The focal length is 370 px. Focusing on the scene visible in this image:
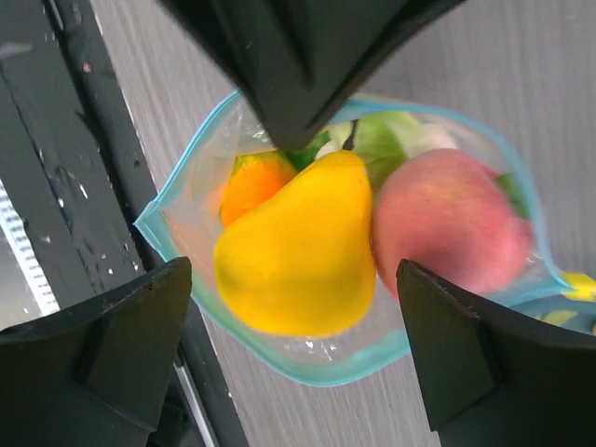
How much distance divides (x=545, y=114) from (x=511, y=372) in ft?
1.27

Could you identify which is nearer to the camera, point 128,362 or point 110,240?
point 128,362

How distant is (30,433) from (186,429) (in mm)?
430

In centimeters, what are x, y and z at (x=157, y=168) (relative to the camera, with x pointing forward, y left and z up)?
(36.9, 14.4, 5.6)

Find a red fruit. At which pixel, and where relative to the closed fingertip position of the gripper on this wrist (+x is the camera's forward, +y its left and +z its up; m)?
(452, 223), offset (-0.009, -0.062, 0.018)

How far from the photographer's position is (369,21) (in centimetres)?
8.0

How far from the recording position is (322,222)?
15.1 cm

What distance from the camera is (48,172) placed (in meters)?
0.36

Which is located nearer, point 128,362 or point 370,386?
point 128,362

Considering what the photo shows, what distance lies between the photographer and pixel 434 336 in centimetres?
10.8

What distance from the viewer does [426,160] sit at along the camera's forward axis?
0.509 ft

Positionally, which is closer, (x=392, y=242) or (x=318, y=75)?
(x=318, y=75)

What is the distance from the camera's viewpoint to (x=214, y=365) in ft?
1.41

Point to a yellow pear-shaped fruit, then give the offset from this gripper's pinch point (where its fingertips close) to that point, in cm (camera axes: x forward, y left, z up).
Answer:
(298,251), offset (-0.2, -0.2, 0.6)

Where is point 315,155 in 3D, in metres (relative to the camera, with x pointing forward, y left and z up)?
(0.207, -0.009, 0.039)

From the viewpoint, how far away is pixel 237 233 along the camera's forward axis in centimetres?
15.5

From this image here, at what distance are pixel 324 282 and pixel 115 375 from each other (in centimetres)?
8.2

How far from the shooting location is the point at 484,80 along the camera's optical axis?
35.6 centimetres

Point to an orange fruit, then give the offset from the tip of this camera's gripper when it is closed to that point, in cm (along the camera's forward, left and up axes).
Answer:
(251, 182), offset (6.7, 2.5, 4.2)

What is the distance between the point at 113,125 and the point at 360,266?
318 mm
